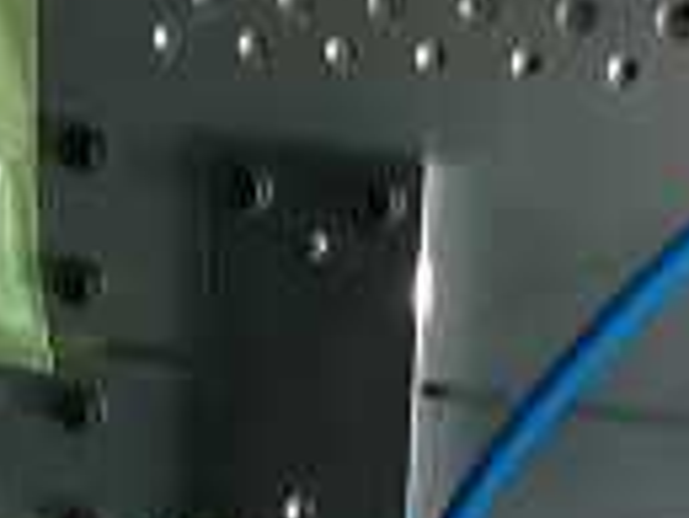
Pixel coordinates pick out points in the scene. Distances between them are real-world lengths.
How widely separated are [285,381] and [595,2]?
103 millimetres

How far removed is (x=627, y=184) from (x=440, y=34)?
4.9cm

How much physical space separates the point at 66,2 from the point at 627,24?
12.4 cm

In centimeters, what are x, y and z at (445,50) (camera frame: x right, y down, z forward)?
(2.1, -4.2, 33.1)

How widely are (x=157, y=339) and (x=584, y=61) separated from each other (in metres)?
0.114

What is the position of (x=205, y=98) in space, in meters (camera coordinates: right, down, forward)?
(-0.030, -0.034, 0.352)

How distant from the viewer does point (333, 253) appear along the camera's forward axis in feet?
1.120

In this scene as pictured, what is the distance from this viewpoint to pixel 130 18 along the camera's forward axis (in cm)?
35.7

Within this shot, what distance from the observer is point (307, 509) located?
353mm

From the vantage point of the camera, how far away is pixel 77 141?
1.196ft

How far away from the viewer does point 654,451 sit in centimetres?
32.5

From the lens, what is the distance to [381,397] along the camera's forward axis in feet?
1.121

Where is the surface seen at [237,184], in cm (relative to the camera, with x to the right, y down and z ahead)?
(-2.3, -1.6, 35.0)

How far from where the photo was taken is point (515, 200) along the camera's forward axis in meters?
0.329

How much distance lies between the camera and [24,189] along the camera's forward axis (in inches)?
14.57

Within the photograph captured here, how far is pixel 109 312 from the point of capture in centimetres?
36.7

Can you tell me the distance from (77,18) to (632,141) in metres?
0.126

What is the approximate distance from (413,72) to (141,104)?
6.3 cm
